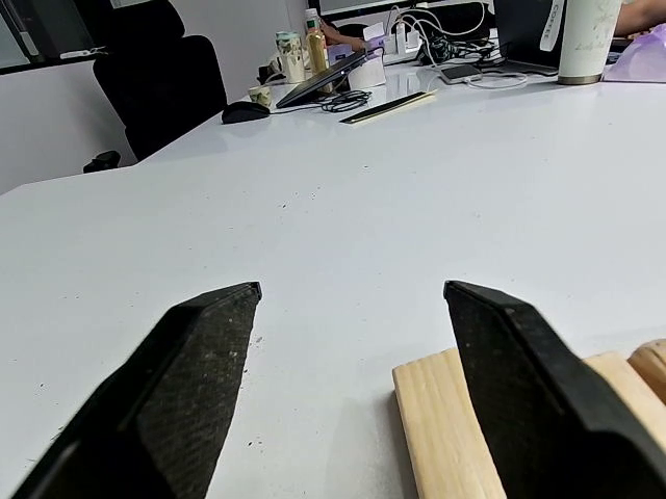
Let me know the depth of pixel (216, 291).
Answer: 85 millimeters
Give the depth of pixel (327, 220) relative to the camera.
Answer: 300 millimeters
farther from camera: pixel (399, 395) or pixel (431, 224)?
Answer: pixel (431, 224)
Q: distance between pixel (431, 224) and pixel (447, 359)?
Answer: 156 millimeters
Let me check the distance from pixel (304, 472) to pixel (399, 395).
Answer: 48 millimeters
